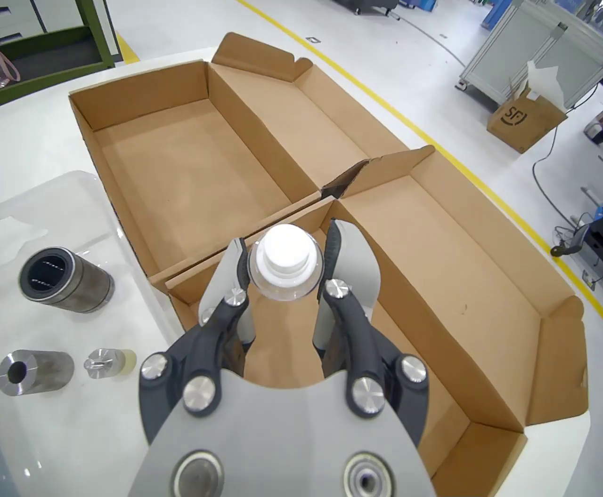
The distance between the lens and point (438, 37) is 2653 mm.
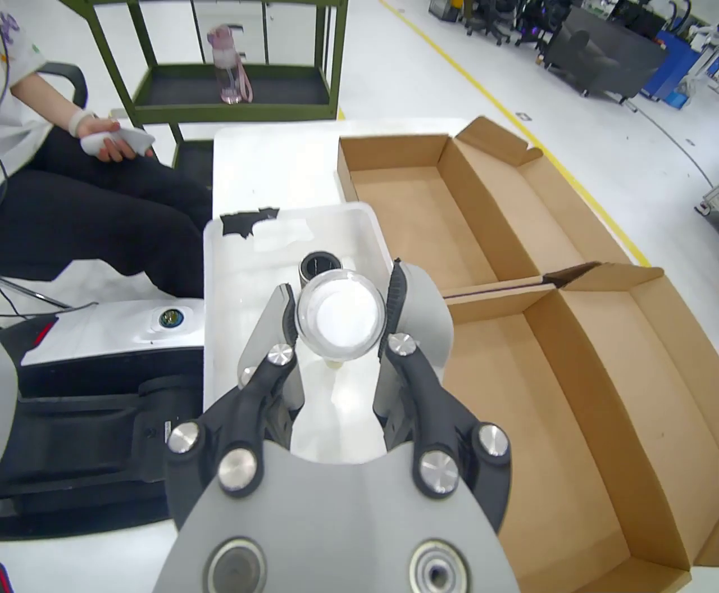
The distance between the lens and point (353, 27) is 2562 mm.
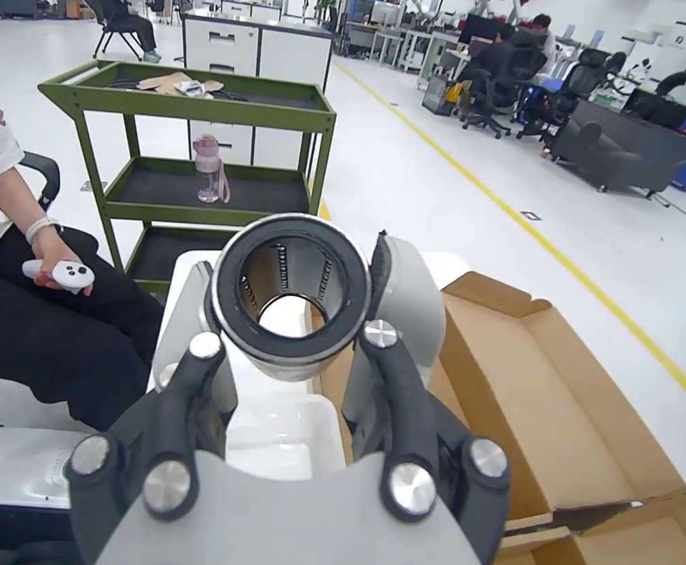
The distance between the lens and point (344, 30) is 5045 mm.
